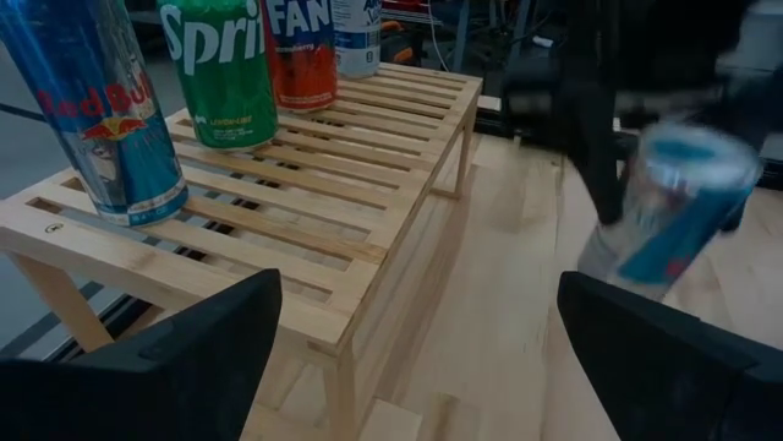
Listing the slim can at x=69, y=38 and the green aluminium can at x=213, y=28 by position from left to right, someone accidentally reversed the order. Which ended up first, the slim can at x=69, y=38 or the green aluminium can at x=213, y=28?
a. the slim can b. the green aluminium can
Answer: b
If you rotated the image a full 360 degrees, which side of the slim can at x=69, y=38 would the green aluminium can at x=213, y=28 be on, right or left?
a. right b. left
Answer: a
